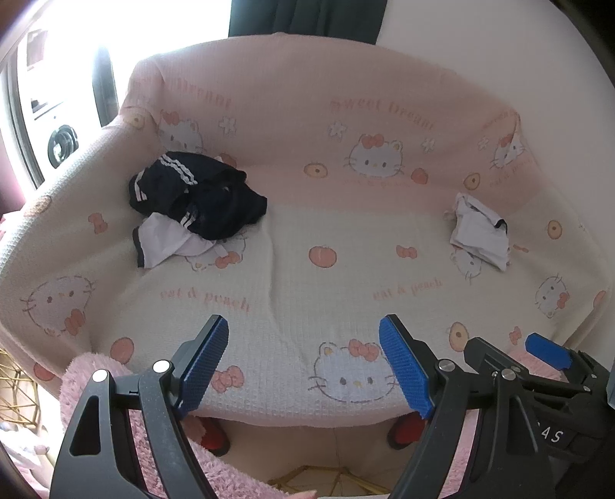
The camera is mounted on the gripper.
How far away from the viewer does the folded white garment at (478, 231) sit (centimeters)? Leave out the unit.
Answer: 50.9
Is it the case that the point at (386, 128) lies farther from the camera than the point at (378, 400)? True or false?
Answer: True
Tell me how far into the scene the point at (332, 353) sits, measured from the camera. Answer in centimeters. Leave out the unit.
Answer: 34.6
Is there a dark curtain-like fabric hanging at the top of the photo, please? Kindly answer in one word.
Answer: Yes
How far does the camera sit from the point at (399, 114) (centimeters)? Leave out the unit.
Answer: 56.5
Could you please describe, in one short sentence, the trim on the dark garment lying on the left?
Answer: The dark garment has white stripes along parts of it.
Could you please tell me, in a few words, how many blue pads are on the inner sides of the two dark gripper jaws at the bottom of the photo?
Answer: Two blue pads
